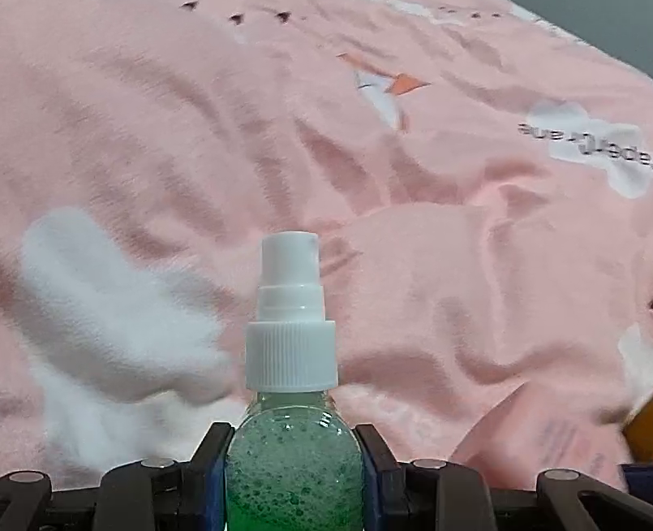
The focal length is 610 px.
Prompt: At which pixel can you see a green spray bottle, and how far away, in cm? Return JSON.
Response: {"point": [294, 507], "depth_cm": 12.0}

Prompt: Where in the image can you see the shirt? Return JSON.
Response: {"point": null}

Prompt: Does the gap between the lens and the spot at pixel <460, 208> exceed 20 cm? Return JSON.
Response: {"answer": true}

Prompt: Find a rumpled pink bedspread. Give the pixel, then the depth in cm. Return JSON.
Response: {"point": [53, 118], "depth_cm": 17.0}

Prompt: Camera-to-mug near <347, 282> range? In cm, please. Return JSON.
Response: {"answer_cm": null}

